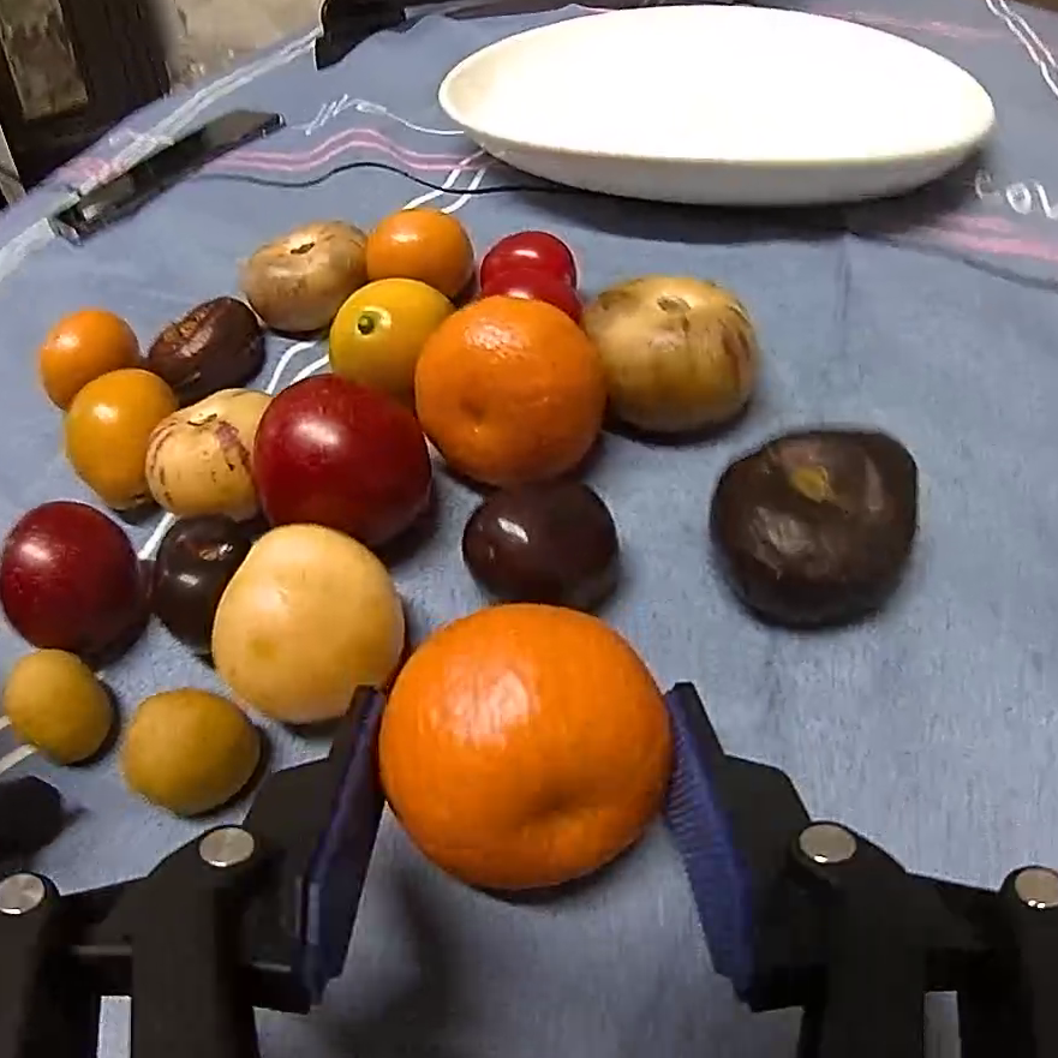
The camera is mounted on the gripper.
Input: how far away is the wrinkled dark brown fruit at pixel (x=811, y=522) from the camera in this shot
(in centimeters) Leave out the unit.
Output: 13.5
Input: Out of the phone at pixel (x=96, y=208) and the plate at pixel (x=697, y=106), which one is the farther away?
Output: phone
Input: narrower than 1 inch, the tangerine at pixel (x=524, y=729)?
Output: no
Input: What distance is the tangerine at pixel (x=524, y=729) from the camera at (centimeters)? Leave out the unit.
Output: 9.5
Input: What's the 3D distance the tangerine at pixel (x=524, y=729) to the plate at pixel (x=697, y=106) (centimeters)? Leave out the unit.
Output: 33.0
